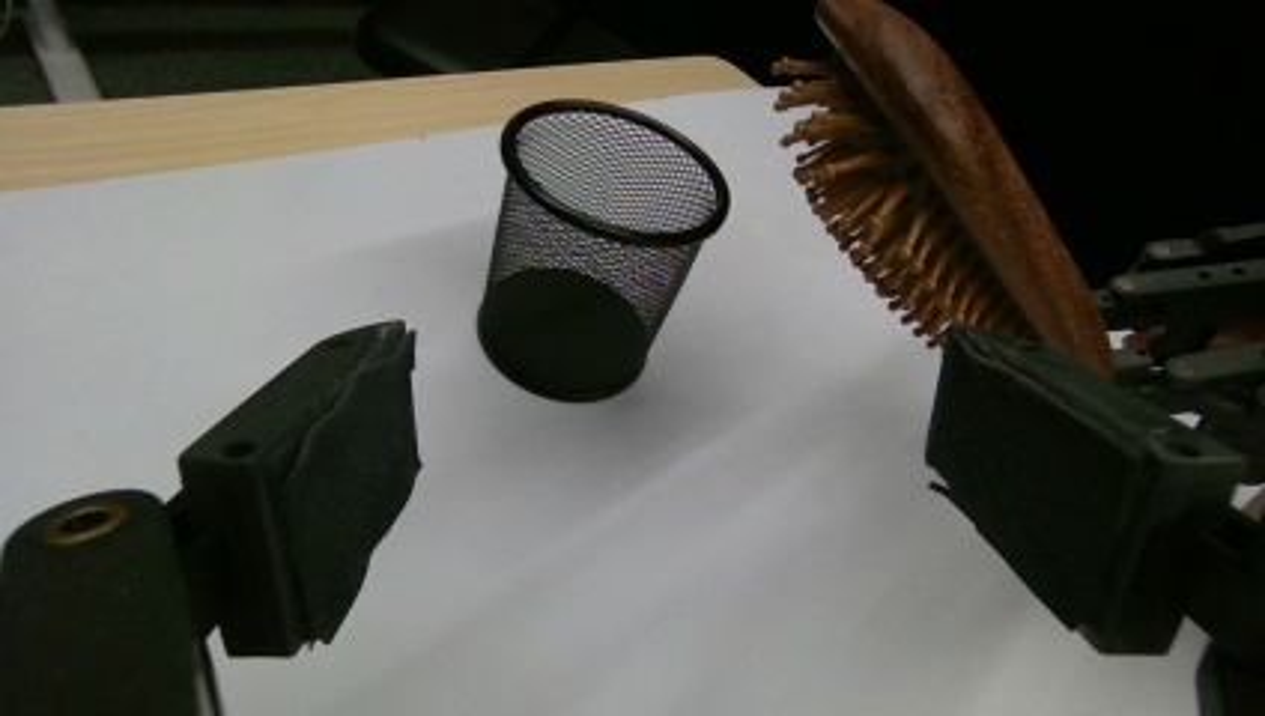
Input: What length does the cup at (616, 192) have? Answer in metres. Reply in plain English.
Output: Based on the photo, the length of the cup at (616, 192) is estimated at 0.128 metres.
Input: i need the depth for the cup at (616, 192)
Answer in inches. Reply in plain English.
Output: The estimated depth of the cup at (616, 192) from the camera is 11.7 inches.
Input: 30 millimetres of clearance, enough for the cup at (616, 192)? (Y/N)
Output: N
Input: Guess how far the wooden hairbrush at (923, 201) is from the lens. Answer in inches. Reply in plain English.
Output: From the viewpoint of this photo, the wooden hairbrush at (923, 201) is 6.1 inches away.
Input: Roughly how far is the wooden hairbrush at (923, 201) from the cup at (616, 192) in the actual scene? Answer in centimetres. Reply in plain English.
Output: Measured in 3D, the distance from the wooden hairbrush at (923, 201) to the cup at (616, 192) is 16.8 centimetres.
